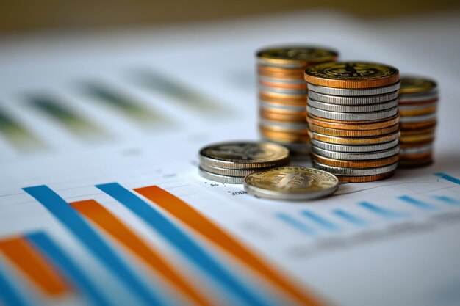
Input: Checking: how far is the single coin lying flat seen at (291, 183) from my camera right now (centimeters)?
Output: Around 27 cm
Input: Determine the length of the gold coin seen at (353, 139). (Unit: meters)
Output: Around 0.02 m
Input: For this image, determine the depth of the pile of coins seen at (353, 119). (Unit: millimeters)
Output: Around 270 mm
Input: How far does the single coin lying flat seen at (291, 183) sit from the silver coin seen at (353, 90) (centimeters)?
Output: Around 3 cm
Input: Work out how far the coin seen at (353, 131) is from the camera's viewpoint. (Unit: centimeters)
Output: Around 27 cm
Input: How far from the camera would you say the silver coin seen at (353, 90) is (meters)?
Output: Around 0.27 m
